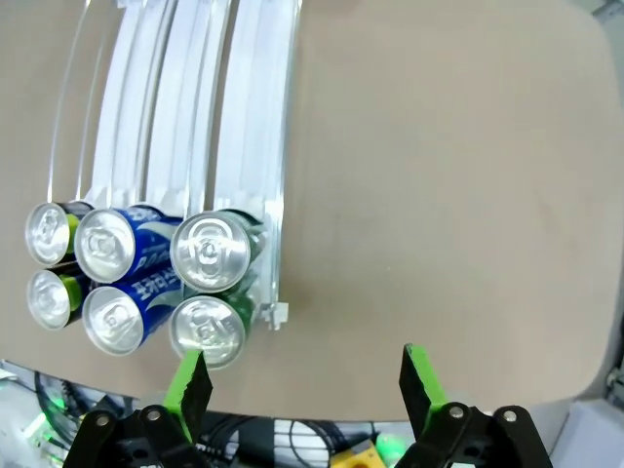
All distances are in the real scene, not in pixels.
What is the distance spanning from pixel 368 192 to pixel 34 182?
0.41 metres

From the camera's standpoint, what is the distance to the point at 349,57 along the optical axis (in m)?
0.34

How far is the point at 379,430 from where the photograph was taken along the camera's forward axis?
537mm

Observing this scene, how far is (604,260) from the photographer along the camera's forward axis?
374mm

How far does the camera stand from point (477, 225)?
36.3 cm

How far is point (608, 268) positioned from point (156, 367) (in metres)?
0.61

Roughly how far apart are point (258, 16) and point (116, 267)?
297mm

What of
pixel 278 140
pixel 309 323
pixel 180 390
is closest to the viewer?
pixel 180 390

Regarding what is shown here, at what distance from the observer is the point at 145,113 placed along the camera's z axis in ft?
1.10

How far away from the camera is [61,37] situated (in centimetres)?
32.6

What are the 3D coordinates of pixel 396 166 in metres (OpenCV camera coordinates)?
(0.086, -0.080, 0.355)

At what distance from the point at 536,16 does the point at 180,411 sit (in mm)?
563

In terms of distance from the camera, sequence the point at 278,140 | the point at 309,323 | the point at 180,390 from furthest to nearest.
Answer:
the point at 309,323 → the point at 278,140 → the point at 180,390

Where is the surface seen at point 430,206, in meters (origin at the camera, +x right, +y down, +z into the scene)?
(0.123, -0.039, 0.359)

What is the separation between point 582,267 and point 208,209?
0.47 m

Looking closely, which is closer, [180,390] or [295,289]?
[180,390]

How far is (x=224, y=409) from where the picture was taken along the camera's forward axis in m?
0.37

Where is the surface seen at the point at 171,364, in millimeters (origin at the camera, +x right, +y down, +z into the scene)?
(-161, 137, 366)

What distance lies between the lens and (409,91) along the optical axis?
1.144 feet

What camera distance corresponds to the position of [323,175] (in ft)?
1.16

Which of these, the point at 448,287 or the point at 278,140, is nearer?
the point at 278,140

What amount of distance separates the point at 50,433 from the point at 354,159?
73.2 cm

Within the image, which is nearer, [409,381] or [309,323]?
[409,381]
